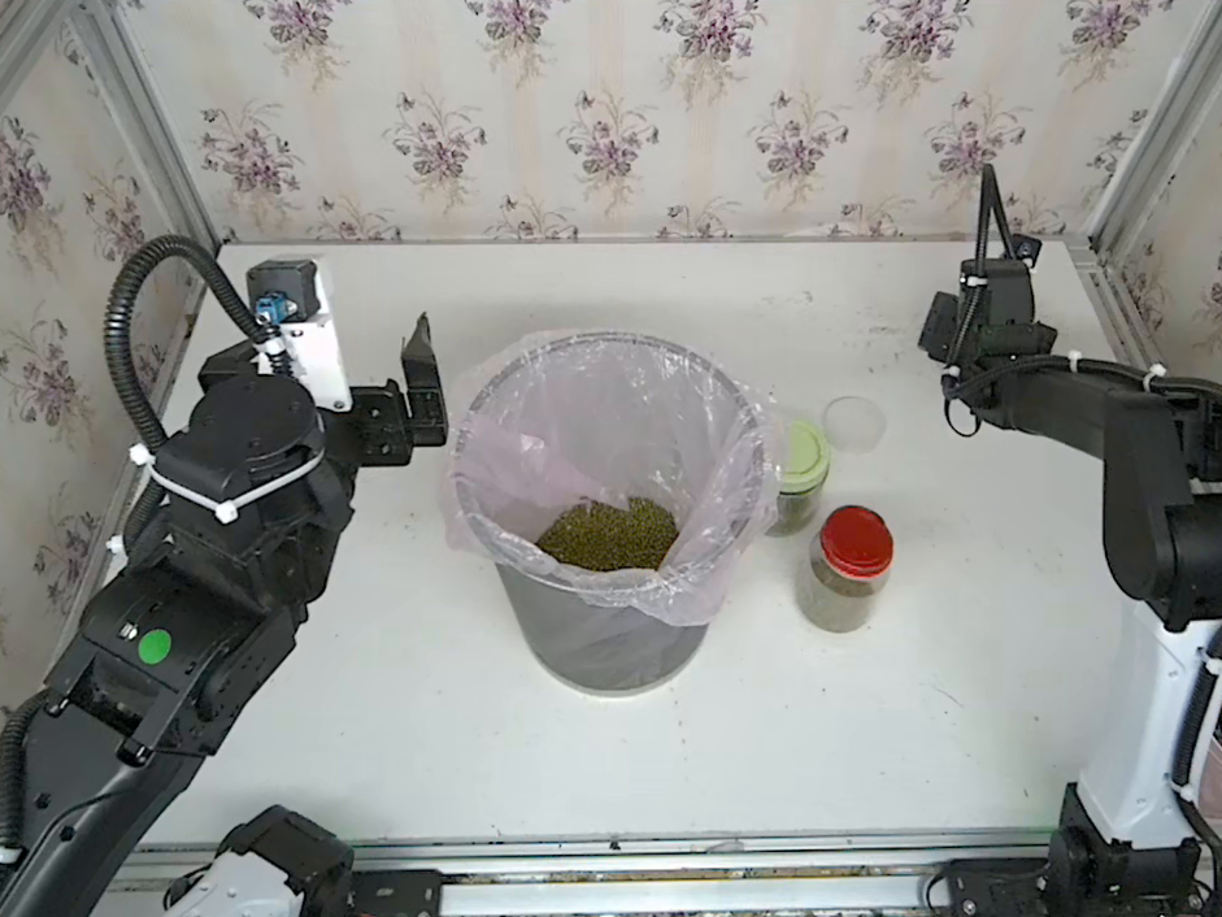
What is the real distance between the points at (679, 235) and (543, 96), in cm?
27.1
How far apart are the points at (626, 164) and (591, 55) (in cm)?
15.7
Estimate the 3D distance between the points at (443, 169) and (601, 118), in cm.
21.1
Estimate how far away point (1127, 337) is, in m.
1.175
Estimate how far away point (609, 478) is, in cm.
91.9
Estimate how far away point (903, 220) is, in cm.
126.4
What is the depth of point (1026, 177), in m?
1.223
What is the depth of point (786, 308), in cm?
117.6
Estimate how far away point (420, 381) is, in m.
0.582
